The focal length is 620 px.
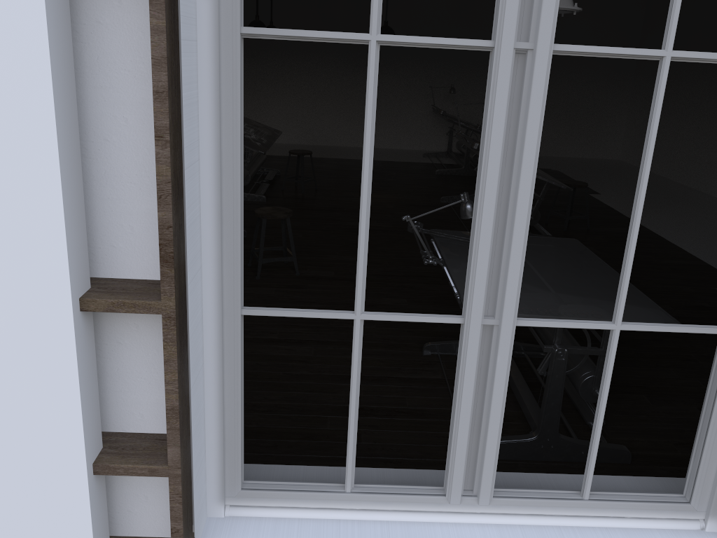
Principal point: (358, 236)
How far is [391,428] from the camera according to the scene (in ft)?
10.2

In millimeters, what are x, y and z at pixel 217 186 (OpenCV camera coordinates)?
(-315, -111, 1386)

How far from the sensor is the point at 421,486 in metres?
1.70

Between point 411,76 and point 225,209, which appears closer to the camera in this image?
point 225,209

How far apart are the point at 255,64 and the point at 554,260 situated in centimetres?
977

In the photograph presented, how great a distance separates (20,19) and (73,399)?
801 millimetres

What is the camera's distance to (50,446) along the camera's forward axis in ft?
4.66

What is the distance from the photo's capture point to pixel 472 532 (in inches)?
64.2

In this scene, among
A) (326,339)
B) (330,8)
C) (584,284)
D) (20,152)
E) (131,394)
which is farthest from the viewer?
(330,8)

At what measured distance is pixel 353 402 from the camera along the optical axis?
1.59 metres

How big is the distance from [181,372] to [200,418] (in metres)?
0.14

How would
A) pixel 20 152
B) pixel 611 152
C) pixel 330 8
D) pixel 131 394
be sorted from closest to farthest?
1. pixel 20 152
2. pixel 131 394
3. pixel 330 8
4. pixel 611 152

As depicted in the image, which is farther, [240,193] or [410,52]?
[410,52]

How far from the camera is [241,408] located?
5.24 feet

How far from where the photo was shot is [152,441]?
157 cm

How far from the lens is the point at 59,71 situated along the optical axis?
3.98ft

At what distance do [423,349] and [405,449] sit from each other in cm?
100

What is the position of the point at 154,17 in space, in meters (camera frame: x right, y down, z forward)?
(-0.39, -0.42, 1.19)

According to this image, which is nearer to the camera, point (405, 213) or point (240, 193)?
point (240, 193)

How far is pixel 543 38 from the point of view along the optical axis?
1.32m

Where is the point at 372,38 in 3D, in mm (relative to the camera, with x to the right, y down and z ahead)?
(29, -427, 1335)

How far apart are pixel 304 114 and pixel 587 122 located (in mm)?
5667

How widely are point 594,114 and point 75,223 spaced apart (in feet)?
41.0
